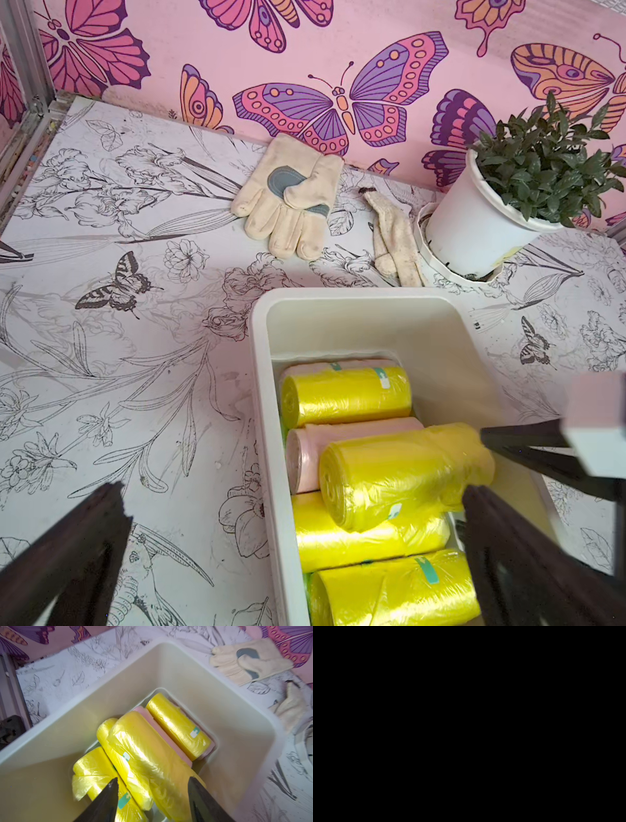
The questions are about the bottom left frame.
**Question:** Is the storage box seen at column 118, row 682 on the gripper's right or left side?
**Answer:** left

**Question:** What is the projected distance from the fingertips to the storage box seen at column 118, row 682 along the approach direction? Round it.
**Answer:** ~10cm

